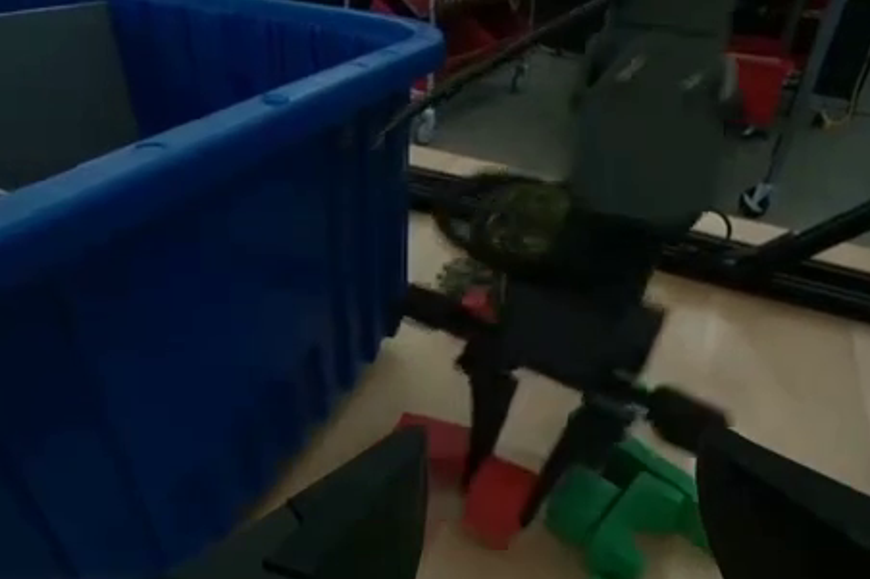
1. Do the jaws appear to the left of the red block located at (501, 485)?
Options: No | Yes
No
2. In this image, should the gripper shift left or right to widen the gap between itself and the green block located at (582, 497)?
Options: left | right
left
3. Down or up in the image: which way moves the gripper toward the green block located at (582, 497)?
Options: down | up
down
